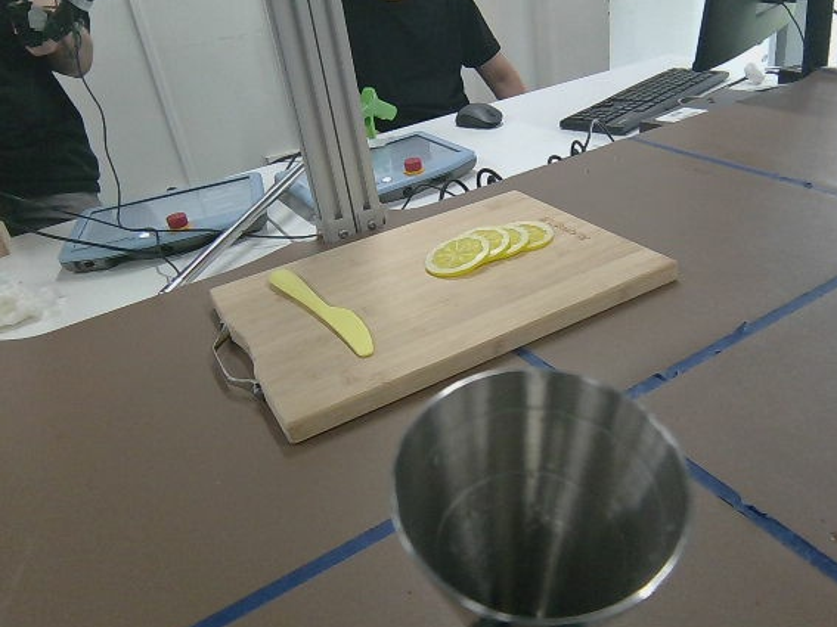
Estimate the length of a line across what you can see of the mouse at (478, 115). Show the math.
True span ~ 9.5 cm
Edges: (456, 115), (502, 115)
Span in the image = 502 - 456 = 46 px
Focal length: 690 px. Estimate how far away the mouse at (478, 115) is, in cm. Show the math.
Distance = focal length * true span / span in the image = 690 * 9.5 / 46 = 142.5 cm
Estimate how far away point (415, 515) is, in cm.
13.3
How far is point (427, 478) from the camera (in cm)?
14.0
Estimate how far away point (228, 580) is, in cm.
35.0
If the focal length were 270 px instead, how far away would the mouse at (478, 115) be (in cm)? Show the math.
Distance = focal length * true span / span in the image = 270 * 9.5 / 46 = 55.8 cm
